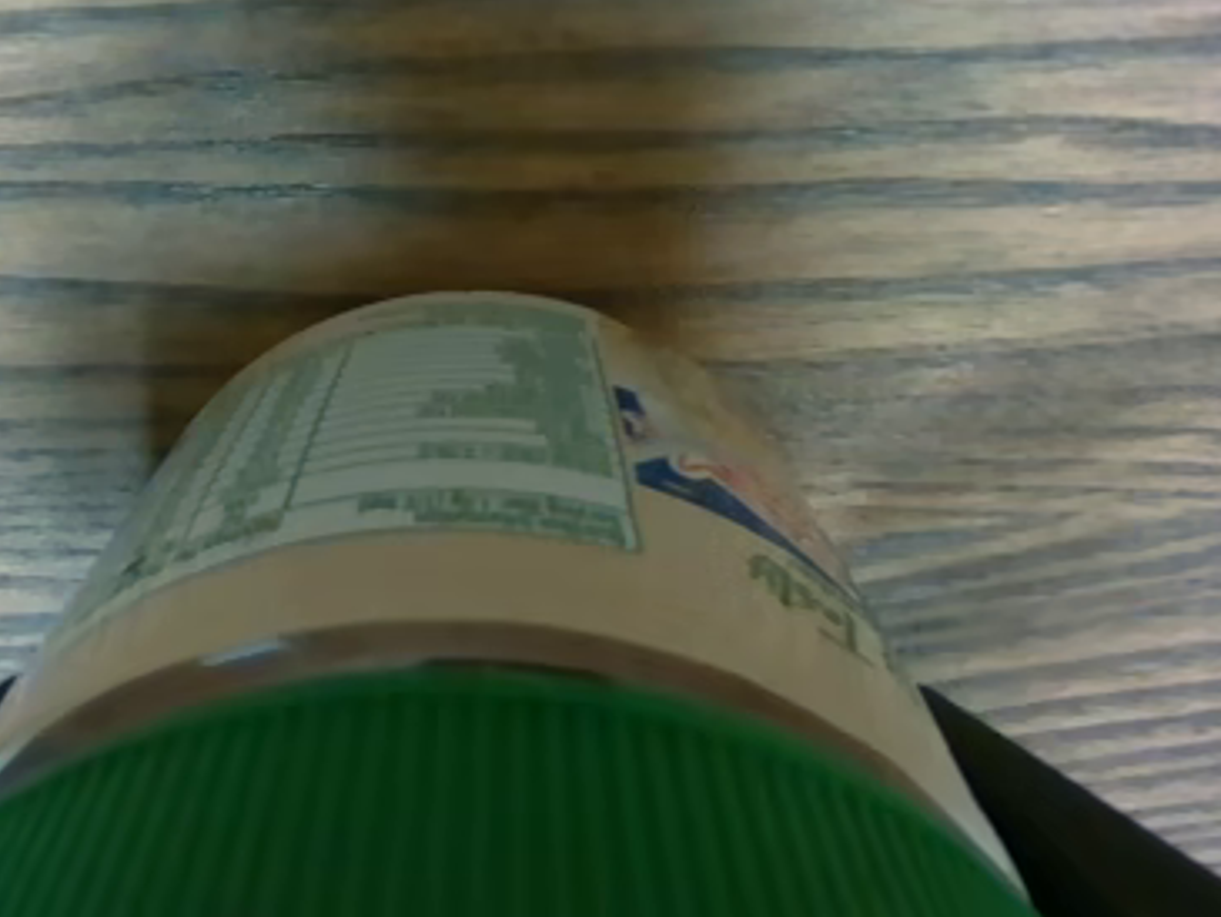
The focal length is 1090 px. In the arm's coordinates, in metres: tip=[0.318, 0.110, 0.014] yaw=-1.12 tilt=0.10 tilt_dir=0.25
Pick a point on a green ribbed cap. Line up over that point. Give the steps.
Green ribbed cap: pixel (473, 808)
Spot straight below the gripper: (478, 599)
Gap right in the image ≈ 0.000 m
Gap up in the image ≈ 0.027 m (measured parallel to the ground, though from here the point appears below the landing spot)
Image right, in the arm's axes = (cos(yaw), sin(yaw)) = (cos(-1.12), sin(-1.12)) = (0.436, -0.900)
Image up, in the arm's axes = (-sin(yaw), cos(yaw)) = (0.900, 0.436)
Move = gap right · image right + gap up · image up = 0.000 · (0.436, -0.900) + 0.027 · (0.900, 0.436) = (0.024, 0.012) m
New position = tip + move = (0.318, 0.110) + (0.024, 0.012) = (0.342, 0.122) m
Distance to move = √(0.024² + 0.012²) = 0.027 m
Lined up before the move (within 0.02 m)? 0.027 ≥ 0.02, so no
